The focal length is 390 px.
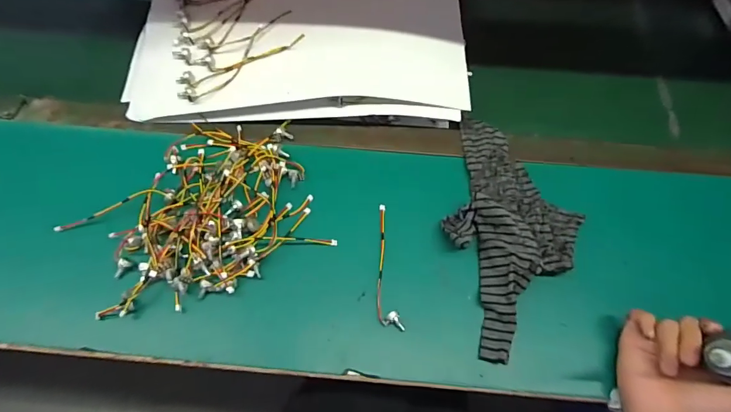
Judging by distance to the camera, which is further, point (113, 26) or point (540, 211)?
point (113, 26)

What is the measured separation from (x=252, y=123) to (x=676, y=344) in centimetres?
58.1

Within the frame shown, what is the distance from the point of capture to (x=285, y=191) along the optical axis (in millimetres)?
534

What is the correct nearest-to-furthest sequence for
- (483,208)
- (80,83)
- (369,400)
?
(483,208) → (369,400) → (80,83)

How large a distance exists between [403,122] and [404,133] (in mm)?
24

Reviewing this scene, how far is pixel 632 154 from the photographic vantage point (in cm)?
57.9

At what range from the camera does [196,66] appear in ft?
1.878

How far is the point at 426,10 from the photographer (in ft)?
2.358

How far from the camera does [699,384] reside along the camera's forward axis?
38.6cm

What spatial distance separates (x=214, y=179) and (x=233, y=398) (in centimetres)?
35.3

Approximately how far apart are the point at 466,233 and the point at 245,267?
0.870 ft

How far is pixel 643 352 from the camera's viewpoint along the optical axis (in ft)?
1.366

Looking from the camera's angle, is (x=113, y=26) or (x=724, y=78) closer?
(x=724, y=78)

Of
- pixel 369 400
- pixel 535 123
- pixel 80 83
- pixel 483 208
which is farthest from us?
pixel 80 83

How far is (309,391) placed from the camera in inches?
21.82

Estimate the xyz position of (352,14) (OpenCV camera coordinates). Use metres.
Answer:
(-0.024, -0.353, 0.725)

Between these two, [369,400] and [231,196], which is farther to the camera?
[369,400]

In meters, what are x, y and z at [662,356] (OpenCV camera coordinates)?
(0.300, 0.151, 0.397)

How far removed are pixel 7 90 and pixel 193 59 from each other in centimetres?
37.8

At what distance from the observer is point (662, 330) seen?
409mm

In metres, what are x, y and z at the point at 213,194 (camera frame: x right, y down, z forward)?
(-0.194, -0.015, 0.502)

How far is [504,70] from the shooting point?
660 millimetres

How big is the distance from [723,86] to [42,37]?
1.234 metres
